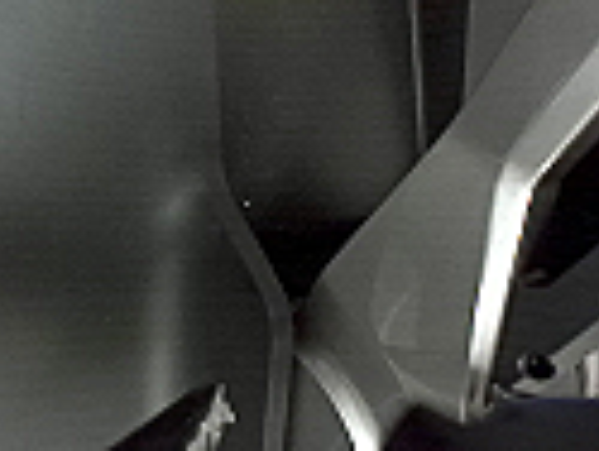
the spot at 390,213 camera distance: 153 mm
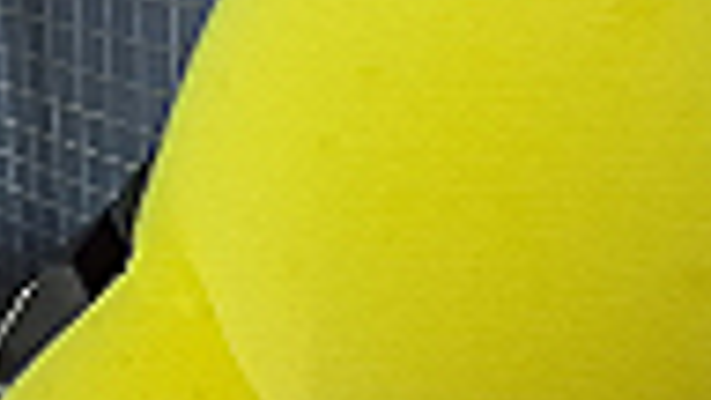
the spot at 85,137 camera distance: 794 mm
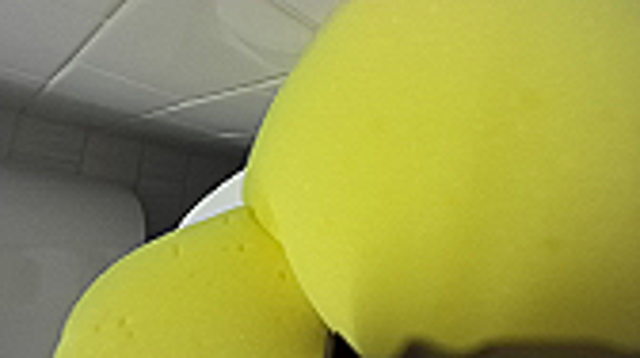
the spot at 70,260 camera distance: 351 mm
